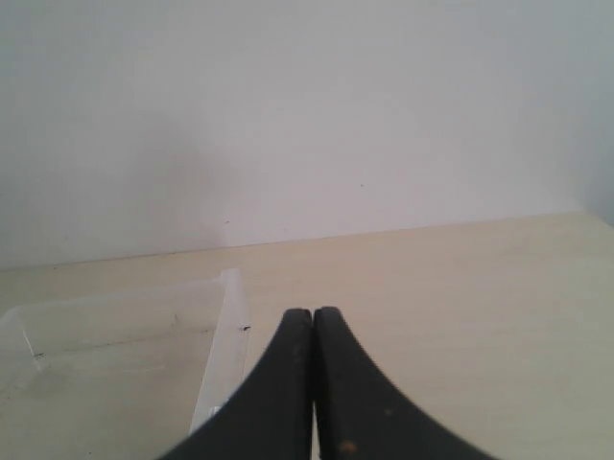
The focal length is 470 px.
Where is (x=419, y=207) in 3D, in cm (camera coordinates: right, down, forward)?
(16.9, -0.7, 70.1)

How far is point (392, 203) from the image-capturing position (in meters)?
0.697

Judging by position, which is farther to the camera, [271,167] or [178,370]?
[271,167]

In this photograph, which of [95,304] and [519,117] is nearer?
[95,304]

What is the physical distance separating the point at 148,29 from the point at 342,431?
23.44 inches

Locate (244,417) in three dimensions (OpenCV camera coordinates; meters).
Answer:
(-0.009, 0.031, 0.072)

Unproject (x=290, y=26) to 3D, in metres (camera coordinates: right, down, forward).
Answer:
(-0.019, -0.224, 0.574)

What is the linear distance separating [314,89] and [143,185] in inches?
10.87

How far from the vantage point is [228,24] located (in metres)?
0.570

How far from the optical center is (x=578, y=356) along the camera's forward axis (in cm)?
42.9

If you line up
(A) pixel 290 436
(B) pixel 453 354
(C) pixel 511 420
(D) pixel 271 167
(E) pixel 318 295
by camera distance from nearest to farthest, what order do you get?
(A) pixel 290 436 < (C) pixel 511 420 < (B) pixel 453 354 < (E) pixel 318 295 < (D) pixel 271 167

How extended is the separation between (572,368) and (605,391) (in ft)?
0.105

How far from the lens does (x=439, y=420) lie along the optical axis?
1.241 ft

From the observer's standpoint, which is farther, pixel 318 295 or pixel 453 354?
pixel 318 295

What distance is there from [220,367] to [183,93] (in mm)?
384

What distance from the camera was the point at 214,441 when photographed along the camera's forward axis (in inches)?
2.56

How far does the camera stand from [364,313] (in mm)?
524

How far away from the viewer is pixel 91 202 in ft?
2.242

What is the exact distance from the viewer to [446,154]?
661 millimetres

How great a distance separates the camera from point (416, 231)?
28.08 inches

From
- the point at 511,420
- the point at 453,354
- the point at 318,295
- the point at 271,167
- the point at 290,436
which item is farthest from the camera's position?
the point at 271,167

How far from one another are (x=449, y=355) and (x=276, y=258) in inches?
11.68

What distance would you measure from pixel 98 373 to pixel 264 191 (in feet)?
1.040
